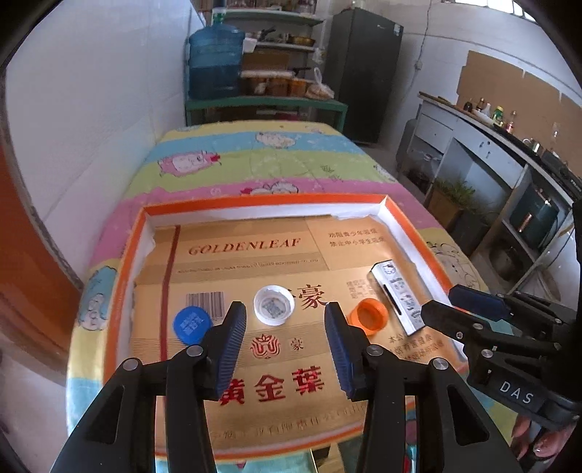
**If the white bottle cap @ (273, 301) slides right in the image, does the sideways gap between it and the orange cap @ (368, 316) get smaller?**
yes

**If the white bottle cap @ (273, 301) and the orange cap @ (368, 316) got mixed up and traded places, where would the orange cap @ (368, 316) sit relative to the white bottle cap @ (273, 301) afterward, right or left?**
left

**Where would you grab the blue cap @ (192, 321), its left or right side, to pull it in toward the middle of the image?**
right

